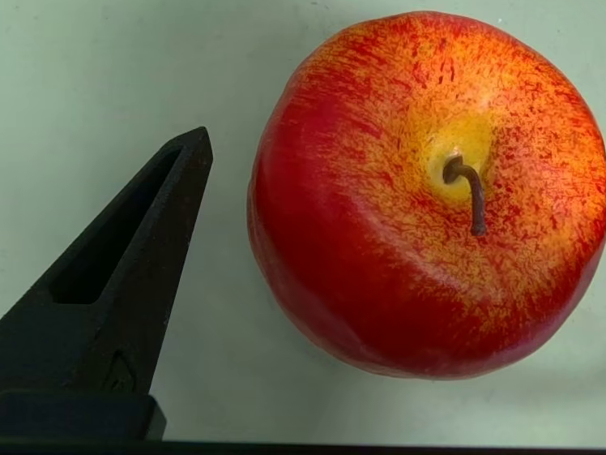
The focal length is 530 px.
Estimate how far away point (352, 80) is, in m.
0.095
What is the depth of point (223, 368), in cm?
14.2
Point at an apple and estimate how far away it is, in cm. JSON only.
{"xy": [424, 195], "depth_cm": 9.2}
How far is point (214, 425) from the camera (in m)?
0.138
